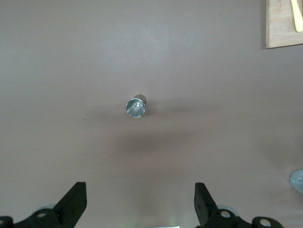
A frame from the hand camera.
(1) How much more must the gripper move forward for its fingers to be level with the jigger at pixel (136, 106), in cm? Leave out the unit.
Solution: 30.7
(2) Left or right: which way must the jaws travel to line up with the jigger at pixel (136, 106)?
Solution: left
